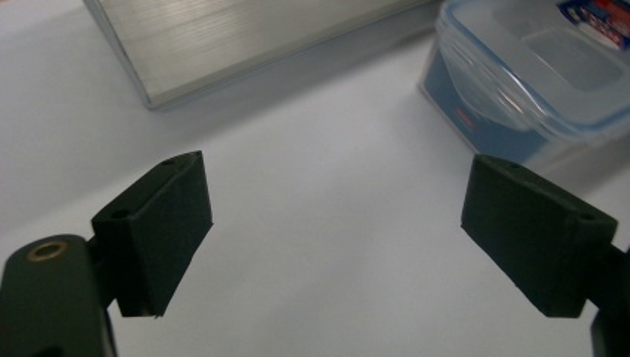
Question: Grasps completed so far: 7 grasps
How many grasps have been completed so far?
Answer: 7 grasps

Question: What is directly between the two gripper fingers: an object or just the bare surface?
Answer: Just the bare surface

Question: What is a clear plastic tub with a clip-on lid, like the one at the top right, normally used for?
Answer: It is normally used for storing food and keeping it fresh.

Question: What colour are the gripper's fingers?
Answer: Black

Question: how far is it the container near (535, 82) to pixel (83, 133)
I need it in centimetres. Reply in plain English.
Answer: Taking depth into account, the container near (535, 82) and pixel (83, 133) are 29.8 cm apart.

